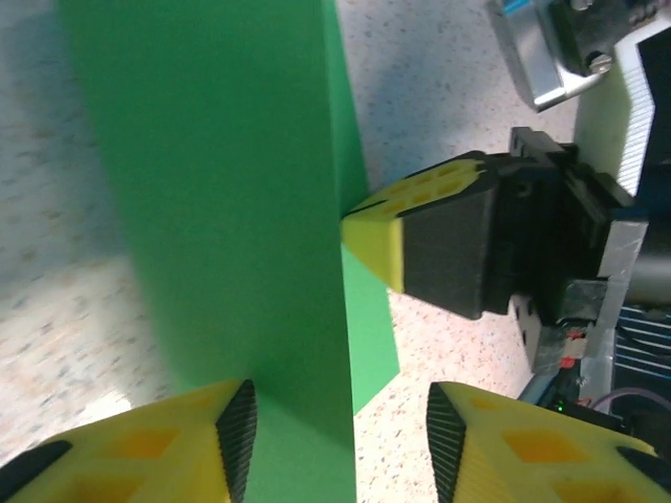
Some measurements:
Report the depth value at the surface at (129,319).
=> Around 13.0 cm.
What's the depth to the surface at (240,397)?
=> Around 8.7 cm.
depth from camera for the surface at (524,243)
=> Around 15.8 cm.
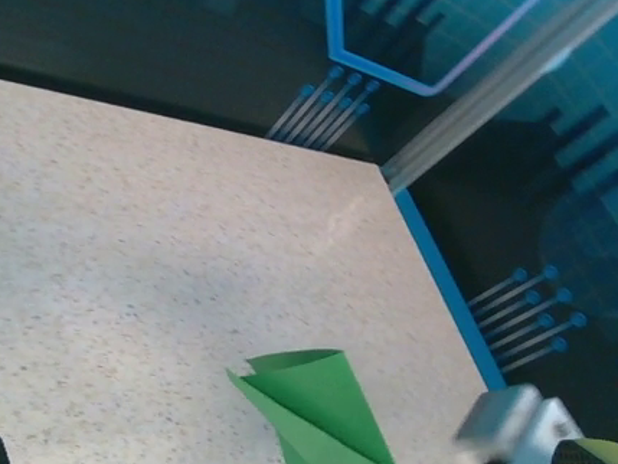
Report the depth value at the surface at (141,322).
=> Around 48.6 cm.
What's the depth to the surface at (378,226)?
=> Around 84.0 cm.
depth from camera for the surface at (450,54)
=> Around 79.7 cm.
